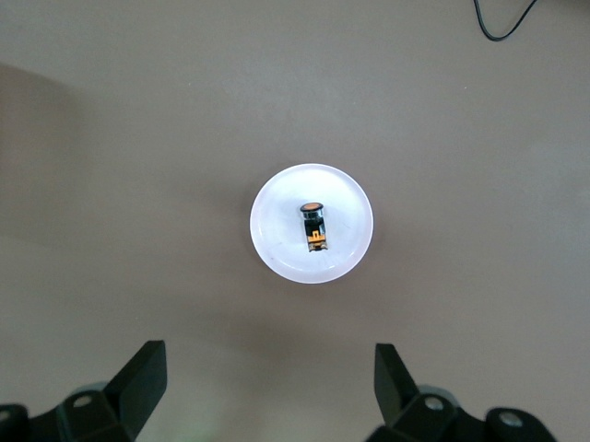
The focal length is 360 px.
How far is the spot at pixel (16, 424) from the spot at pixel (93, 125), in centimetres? I'd say 53.4 centimetres.
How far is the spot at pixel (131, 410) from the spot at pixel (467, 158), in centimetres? I'd say 53.9 centimetres.
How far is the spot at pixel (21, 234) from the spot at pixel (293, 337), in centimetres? I'd say 47.4 centimetres.
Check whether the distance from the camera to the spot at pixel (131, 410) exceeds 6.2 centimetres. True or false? true
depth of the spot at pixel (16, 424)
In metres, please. Close to 0.098 metres.
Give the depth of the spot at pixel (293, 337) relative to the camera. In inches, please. I'd estimate 23.5 inches.
